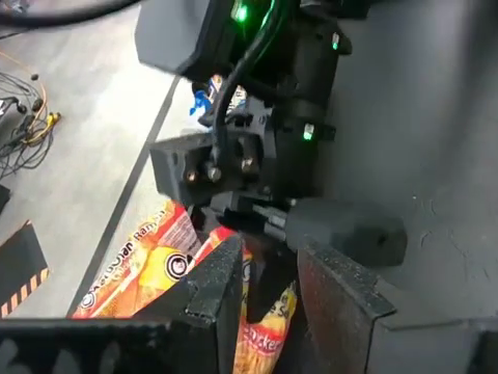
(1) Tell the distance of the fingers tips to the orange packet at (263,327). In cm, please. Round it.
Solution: 15
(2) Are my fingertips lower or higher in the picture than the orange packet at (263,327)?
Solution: higher
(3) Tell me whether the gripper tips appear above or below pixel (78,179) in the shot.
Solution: below
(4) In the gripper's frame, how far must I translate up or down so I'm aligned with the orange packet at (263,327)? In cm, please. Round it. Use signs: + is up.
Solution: -12
